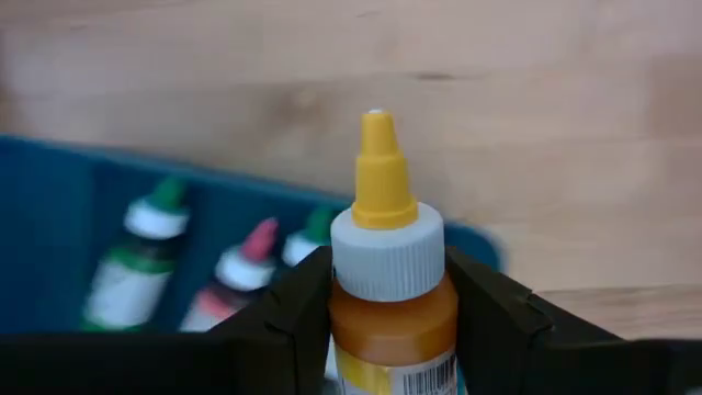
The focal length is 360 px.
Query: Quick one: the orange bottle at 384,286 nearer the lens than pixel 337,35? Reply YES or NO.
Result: YES
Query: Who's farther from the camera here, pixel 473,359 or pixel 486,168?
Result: pixel 486,168
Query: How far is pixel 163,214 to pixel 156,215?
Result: 0.4cm
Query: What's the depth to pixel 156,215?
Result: 20.6cm
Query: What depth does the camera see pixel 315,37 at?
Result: 20.9cm
